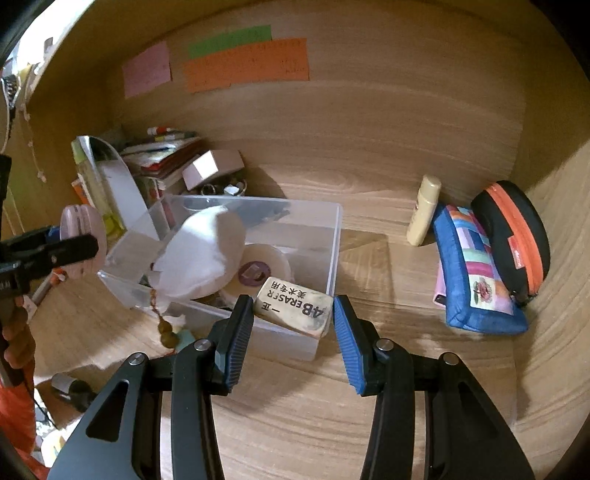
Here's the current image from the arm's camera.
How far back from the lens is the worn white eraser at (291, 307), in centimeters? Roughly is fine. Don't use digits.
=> eleven centimetres
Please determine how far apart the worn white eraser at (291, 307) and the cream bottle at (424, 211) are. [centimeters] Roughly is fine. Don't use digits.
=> twenty-three centimetres
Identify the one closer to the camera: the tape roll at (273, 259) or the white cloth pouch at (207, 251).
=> the white cloth pouch
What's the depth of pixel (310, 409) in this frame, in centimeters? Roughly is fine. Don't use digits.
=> sixteen centimetres
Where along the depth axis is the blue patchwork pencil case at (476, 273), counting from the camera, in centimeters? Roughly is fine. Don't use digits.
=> seventeen centimetres
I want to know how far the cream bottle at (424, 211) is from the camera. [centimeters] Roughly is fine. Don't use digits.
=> twenty-five centimetres
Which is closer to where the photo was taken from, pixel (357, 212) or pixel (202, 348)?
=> pixel (202, 348)
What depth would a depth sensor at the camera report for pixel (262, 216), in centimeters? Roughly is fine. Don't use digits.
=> twenty-eight centimetres
